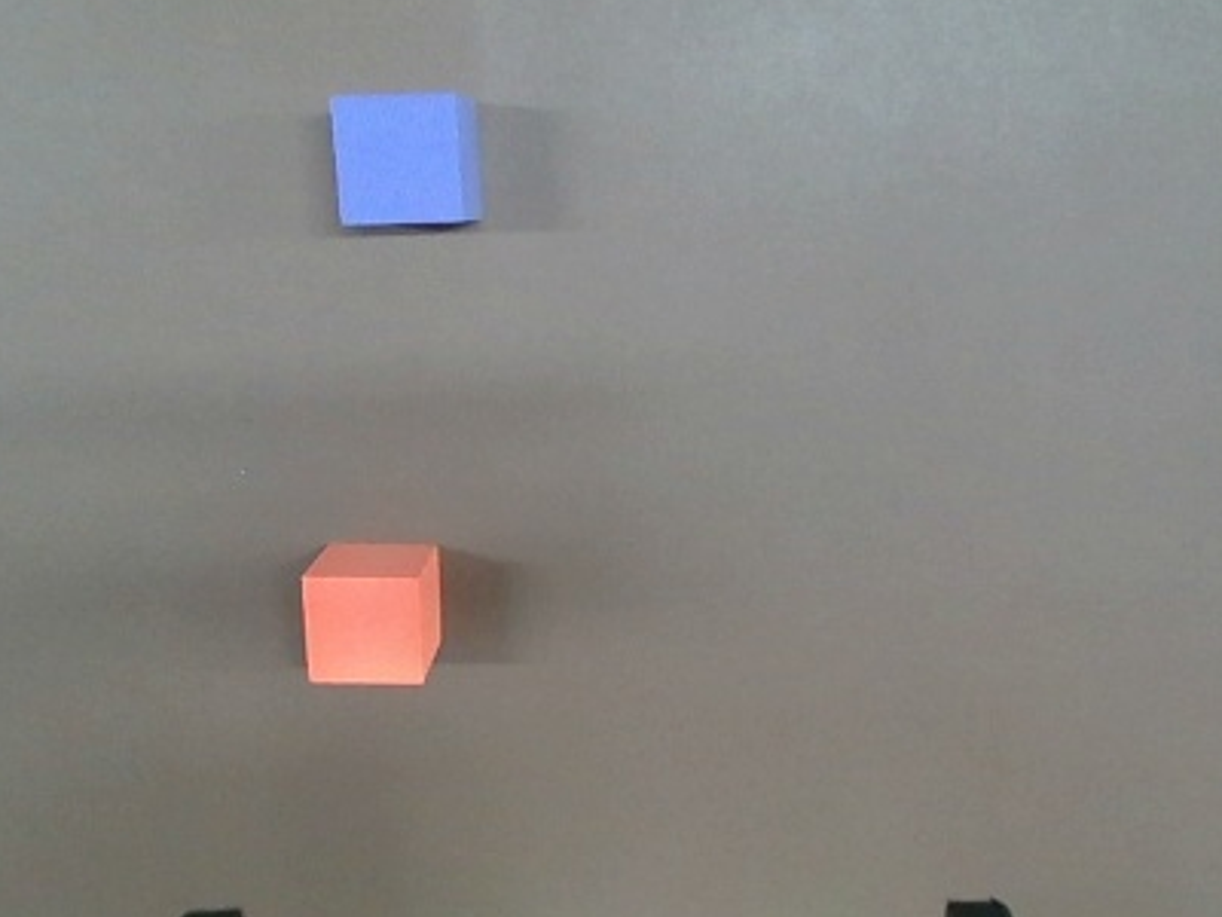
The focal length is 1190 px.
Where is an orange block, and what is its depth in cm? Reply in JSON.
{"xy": [368, 594], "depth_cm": 62.2}
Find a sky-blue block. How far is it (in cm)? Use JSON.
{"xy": [407, 145], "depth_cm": 56.1}
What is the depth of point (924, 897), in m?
0.731
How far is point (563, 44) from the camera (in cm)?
60.1
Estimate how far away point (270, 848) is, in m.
0.723
